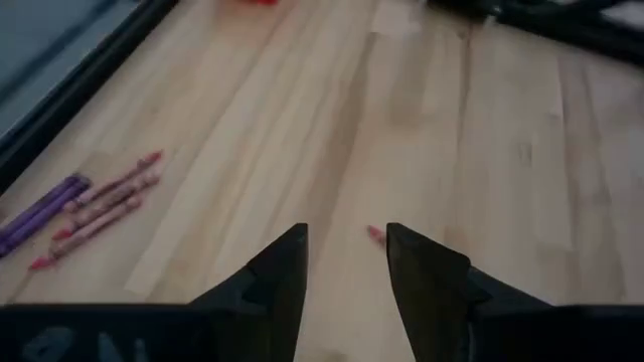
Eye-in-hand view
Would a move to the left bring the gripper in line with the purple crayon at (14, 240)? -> yep
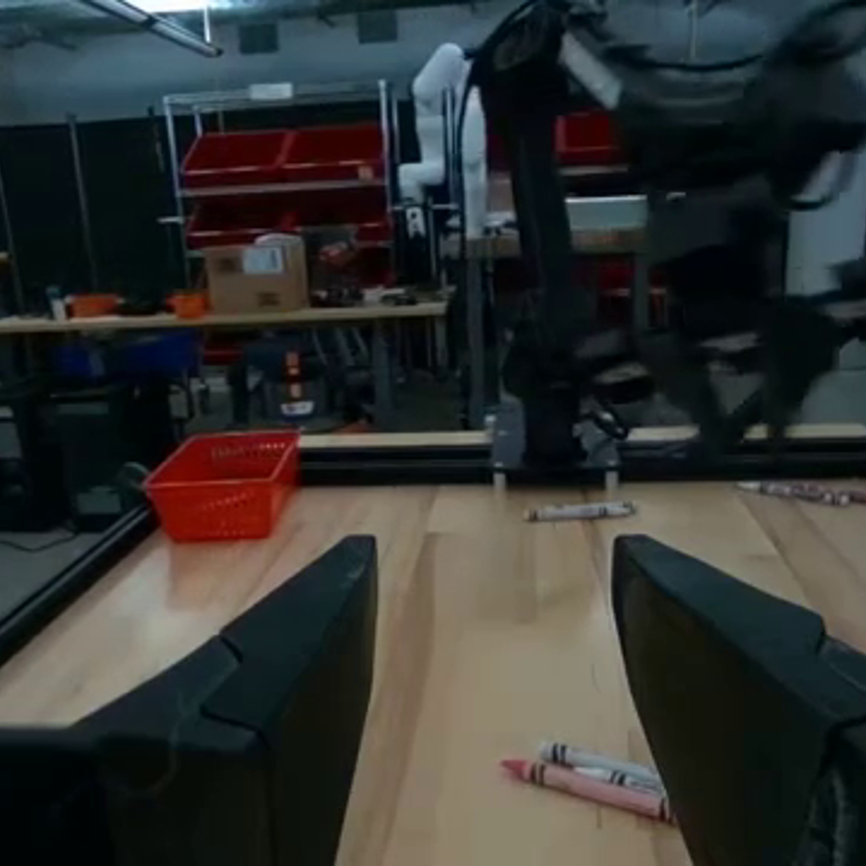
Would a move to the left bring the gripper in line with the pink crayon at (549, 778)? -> nope
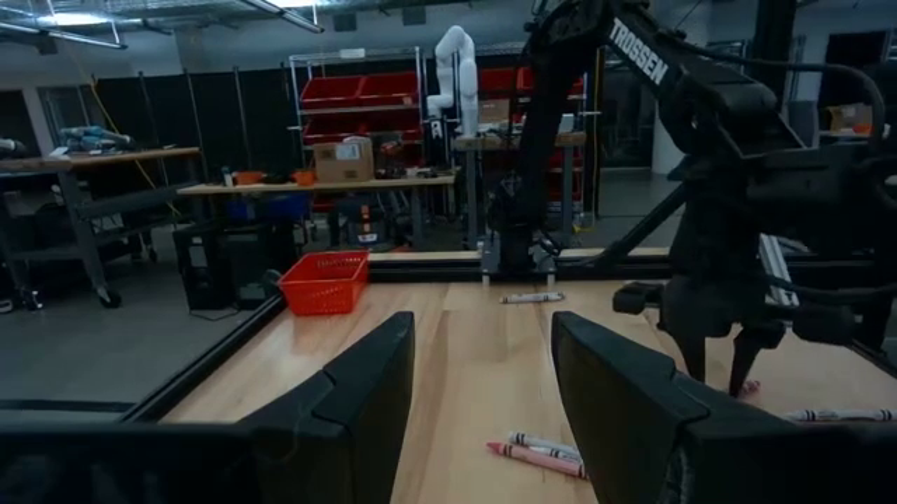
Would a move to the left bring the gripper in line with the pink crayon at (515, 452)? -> nope
